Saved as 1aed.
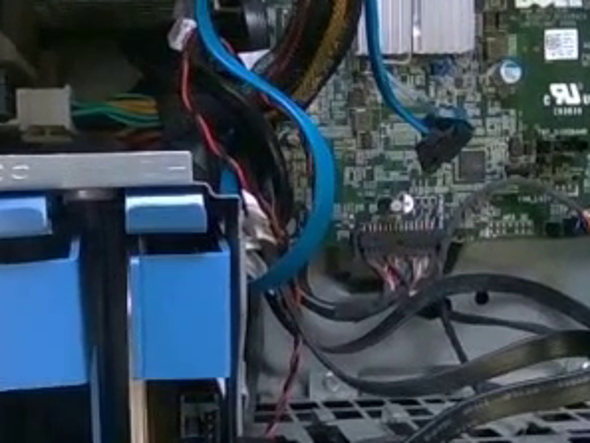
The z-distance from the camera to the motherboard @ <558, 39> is 32 cm.
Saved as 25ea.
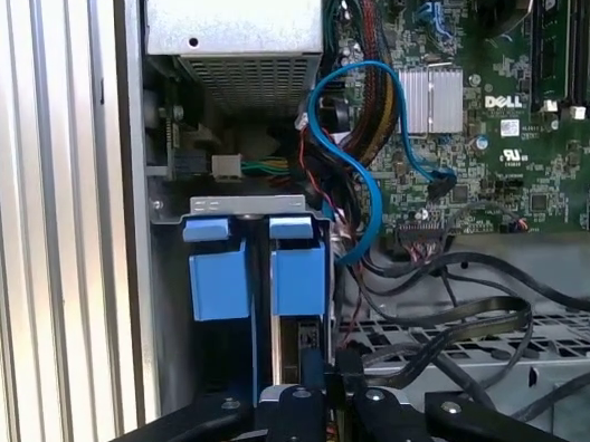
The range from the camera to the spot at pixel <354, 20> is 23 cm.
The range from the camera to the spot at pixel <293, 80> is 20 cm.
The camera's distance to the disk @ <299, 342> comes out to 18 cm.
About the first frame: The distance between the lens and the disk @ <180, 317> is 16 cm.
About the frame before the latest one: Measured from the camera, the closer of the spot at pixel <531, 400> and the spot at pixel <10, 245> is the spot at pixel <10, 245>.
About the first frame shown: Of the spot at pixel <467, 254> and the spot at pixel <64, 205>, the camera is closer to the spot at pixel <64, 205>.
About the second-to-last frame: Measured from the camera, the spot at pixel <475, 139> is 31 cm away.
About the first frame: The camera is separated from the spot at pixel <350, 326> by 32 cm.
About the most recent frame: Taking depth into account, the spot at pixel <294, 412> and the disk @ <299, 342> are 8 cm apart.
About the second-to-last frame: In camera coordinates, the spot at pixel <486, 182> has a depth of 32 cm.
